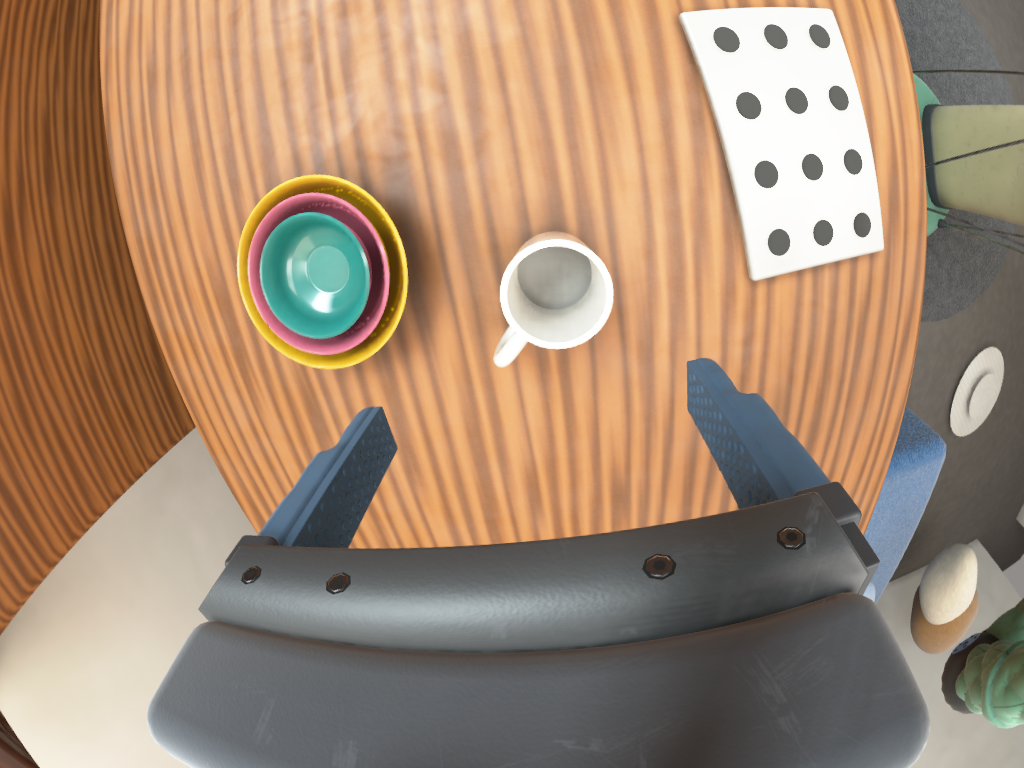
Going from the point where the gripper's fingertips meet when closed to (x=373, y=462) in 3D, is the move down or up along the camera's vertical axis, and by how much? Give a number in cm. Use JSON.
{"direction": "down", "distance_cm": 1.8}

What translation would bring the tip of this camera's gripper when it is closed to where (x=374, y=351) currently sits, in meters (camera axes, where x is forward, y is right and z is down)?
(0.157, -0.110, -0.033)

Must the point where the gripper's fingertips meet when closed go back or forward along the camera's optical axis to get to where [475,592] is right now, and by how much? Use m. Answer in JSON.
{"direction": "back", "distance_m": 0.095}

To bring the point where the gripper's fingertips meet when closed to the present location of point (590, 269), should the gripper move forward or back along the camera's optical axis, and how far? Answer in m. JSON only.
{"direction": "forward", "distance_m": 0.158}

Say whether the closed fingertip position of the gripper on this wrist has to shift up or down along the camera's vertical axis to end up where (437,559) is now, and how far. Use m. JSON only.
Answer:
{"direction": "down", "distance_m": 0.019}

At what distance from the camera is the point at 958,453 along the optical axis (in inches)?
48.61

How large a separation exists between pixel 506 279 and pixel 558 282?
7.9 cm

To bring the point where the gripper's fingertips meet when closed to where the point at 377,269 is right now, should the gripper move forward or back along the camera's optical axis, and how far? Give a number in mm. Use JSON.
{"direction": "forward", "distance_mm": 154}

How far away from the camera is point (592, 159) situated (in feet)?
0.917

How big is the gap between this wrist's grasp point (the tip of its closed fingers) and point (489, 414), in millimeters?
228

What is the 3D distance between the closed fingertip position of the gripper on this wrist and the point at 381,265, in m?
0.207

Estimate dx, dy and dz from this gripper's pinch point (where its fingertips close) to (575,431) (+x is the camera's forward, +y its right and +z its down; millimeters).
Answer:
(226, 49, 34)

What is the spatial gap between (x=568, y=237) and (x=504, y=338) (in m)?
0.090

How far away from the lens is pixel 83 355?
13.45 inches

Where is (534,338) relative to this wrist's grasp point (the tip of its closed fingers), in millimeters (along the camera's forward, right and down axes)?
(112, 6, -37)

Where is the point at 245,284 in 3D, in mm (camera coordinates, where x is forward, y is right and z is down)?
(296, -216, -81)

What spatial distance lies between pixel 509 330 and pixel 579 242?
90 millimetres

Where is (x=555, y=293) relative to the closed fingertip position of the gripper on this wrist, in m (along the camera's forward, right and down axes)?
(0.168, 0.025, -0.077)

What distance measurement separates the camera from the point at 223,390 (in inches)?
15.46

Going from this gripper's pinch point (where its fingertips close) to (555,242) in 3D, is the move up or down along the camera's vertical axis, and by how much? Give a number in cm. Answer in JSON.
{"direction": "up", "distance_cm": 9.0}
